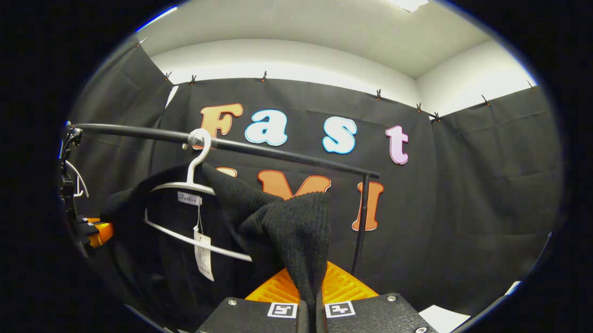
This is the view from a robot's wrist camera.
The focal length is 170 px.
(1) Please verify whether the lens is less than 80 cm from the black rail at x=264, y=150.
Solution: yes
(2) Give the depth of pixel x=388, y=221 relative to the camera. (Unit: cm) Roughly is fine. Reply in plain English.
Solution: Along the camera's viewing axis, pixel x=388, y=221 is 88 cm out.
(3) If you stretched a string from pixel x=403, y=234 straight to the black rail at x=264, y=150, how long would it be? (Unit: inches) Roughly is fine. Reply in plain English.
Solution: As the crow flies, pixel x=403, y=234 to the black rail at x=264, y=150 is 43 in.
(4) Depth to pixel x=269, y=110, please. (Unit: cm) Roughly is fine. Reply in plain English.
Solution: The range from the camera to pixel x=269, y=110 is 95 cm.
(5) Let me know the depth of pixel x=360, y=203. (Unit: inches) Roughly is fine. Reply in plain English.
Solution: Pixel x=360, y=203 has a depth from the camera of 34 in.
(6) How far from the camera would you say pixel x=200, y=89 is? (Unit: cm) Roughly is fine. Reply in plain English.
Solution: Relative to the camera, pixel x=200, y=89 sits at a depth of 97 cm.
